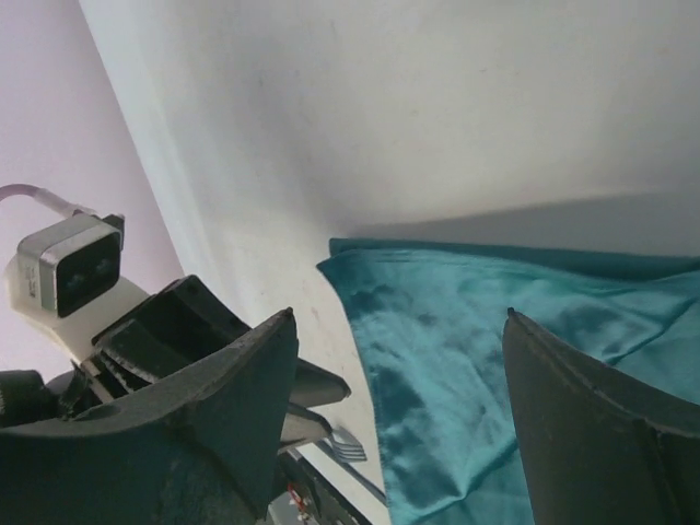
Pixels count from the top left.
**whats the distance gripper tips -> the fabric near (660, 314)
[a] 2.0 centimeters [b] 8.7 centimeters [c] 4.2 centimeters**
b

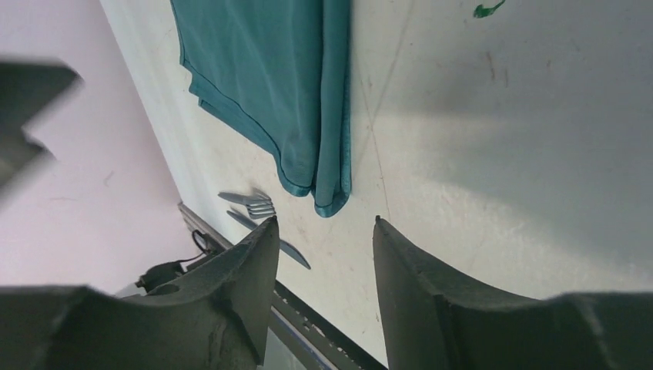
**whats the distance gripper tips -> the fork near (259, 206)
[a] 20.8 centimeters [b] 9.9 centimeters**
a

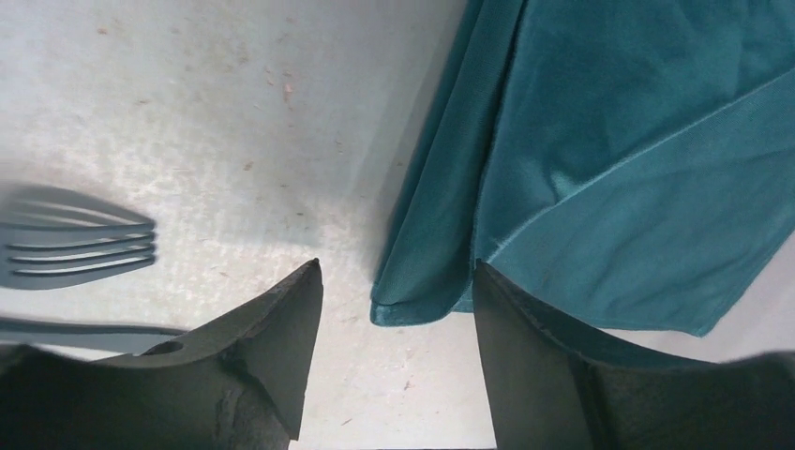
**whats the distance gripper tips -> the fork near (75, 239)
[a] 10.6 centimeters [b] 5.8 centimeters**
a

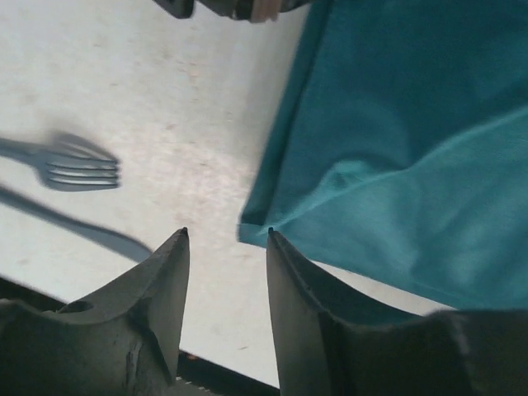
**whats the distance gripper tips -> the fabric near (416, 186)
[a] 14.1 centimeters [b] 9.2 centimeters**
b

